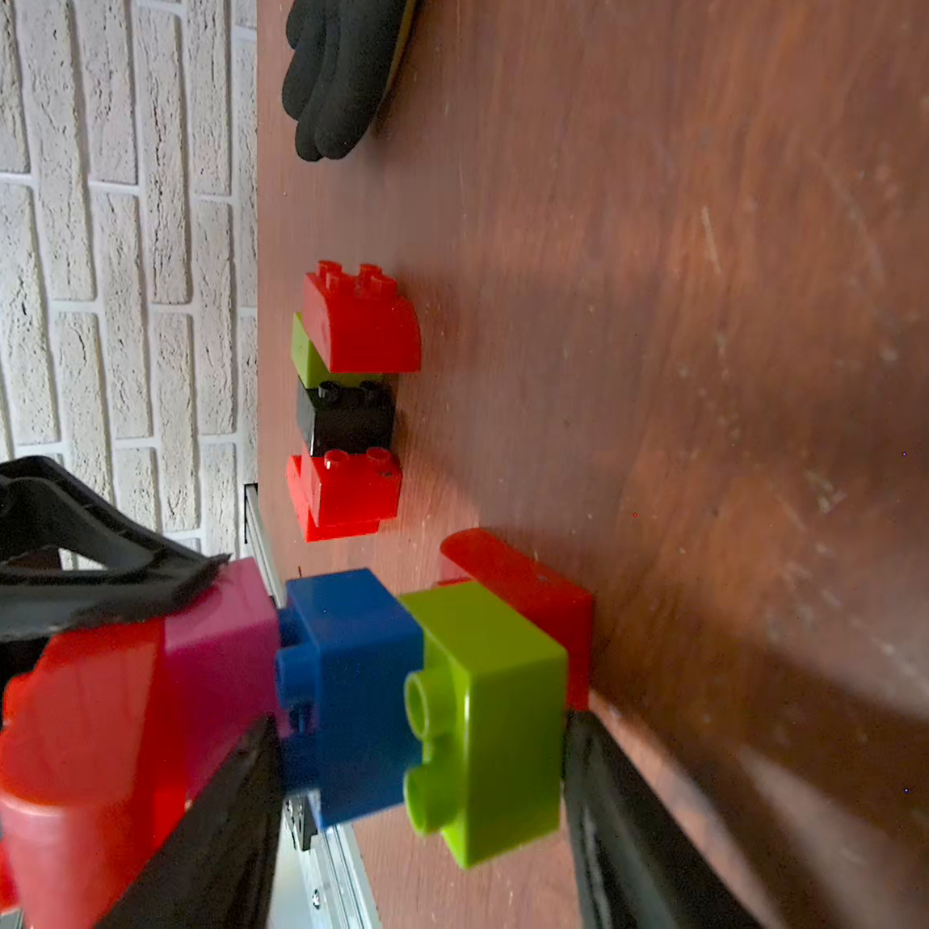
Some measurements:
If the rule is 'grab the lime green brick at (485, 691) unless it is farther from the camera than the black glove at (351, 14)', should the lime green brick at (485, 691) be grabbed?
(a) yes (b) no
(a)
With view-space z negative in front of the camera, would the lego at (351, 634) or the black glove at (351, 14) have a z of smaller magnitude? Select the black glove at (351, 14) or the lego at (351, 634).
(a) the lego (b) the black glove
(a)
